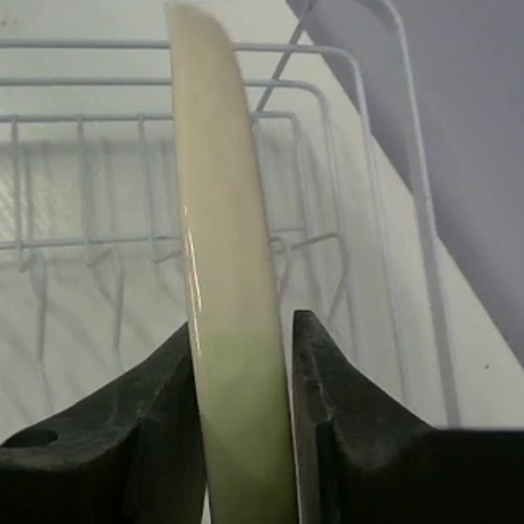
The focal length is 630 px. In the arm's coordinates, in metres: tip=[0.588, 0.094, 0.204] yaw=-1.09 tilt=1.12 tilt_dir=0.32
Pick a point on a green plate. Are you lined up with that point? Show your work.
Green plate: pixel (225, 184)
Spot straight below the gripper: (161, 353)
Offset right in the picture ≈ -0.018 m (measured parallel to the ground, though from here the point appears right of the landing spot)
Offset up in the picture ≈ 0.020 m
Picture right, in the arm's axes = (cos(yaw), sin(yaw)) = (cos(-1.09), sin(-1.09)) = (0.462, -0.887)
Picture up, in the arm's axes = (-sin(yaw), cos(yaw)) = (0.887, 0.462)
Move = offset right * picture right + offset up * picture up = -0.018 * (0.462, -0.887) + 0.020 * (0.887, 0.462) = (0.009, 0.025) m
Goal = tip + move = (0.588, 0.094) + (0.009, 0.025) = (0.597, 0.119) m
Distance to move = sqrt(0.009^2 + 0.025^2) = 0.027 m
Lined up (within 0.02 m)? 0.027 >= 0.02, so no
